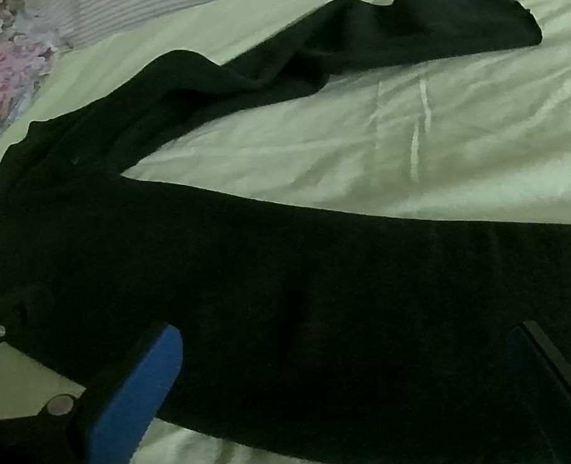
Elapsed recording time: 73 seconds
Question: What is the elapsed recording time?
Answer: The elapsed recording time is 73 seconds.

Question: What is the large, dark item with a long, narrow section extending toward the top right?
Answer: A dark garment

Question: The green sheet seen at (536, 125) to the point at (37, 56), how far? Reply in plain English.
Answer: Close to 78 cm.

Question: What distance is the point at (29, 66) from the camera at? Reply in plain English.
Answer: It's about 55 cm away.

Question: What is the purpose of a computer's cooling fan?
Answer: A cooling fan moves air through a computer to keep its components from overheating.

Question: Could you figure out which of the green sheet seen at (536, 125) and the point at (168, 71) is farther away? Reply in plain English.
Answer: The point at (168, 71) is further.

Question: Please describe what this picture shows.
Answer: The picture shows a dark garment spread out on a pale green sheet, with the fingers of a gripper visible along the lower edge and some floral fabric in the upper left corner.

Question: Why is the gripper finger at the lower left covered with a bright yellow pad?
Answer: The pad on the gripper finger at the lower left is blue, not yellow.

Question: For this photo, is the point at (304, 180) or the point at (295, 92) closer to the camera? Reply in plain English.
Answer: the point at (304, 180)

